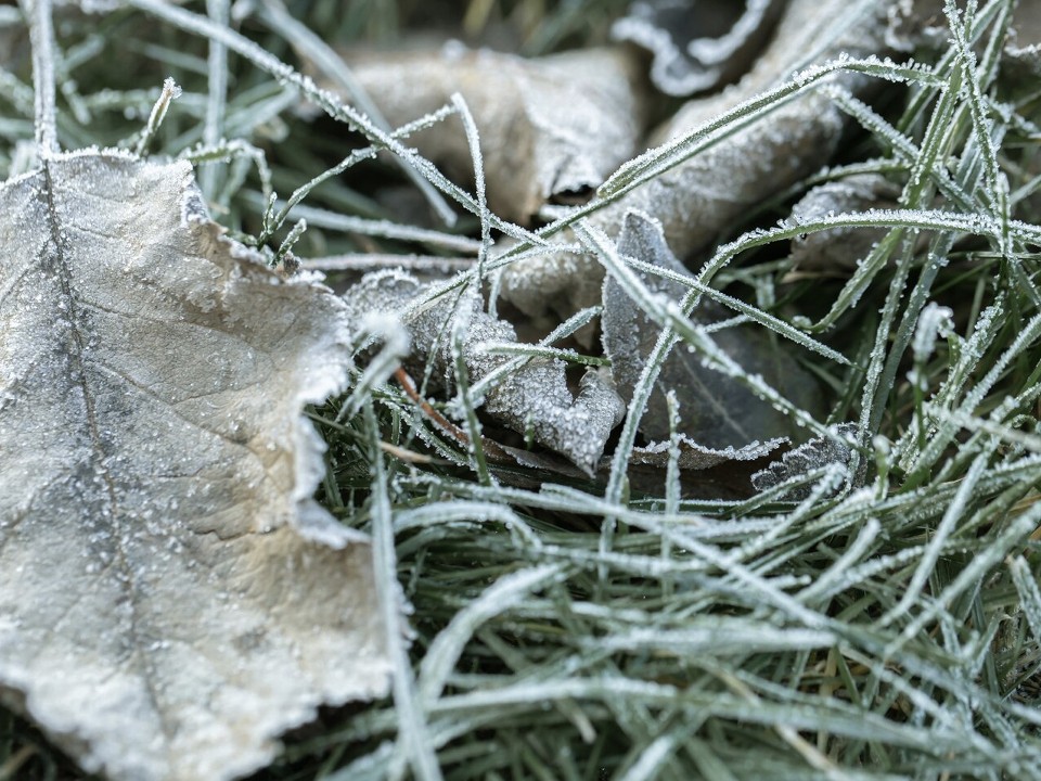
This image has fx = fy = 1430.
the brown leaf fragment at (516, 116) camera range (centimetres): 22
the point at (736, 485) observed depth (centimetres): 18
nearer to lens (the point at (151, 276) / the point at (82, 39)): point at (151, 276)
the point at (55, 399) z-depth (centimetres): 17
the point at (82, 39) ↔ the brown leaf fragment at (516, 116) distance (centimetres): 8
